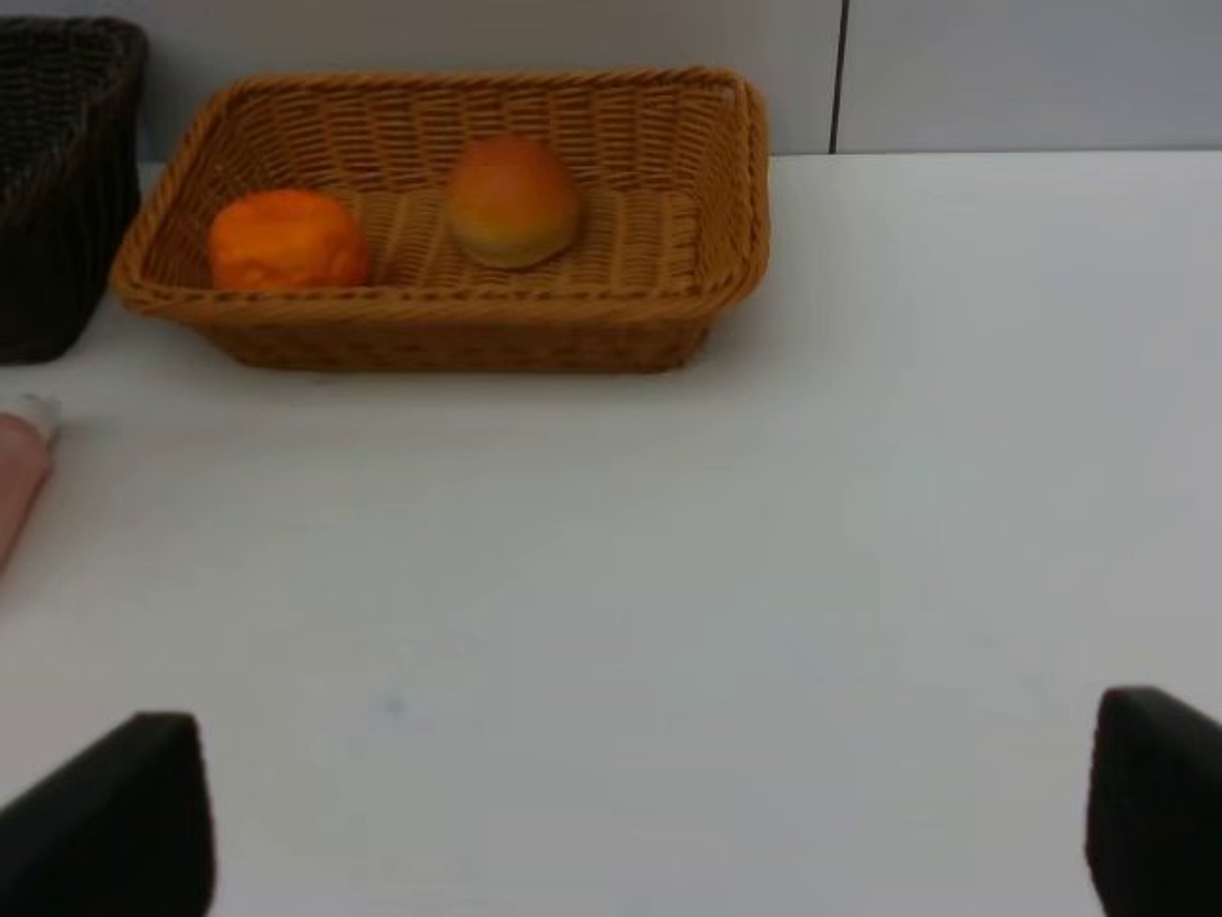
(1) With the camera turning leftward, would whatever is at the centre of the current view leave the shot earlier or later than the pink bottle located at (x=27, y=419)?
Solution: earlier
(2) If this photo were printed as a transparency, would the dark basket located at (x=69, y=71) appear on the right or left when viewed face-up?
Solution: left
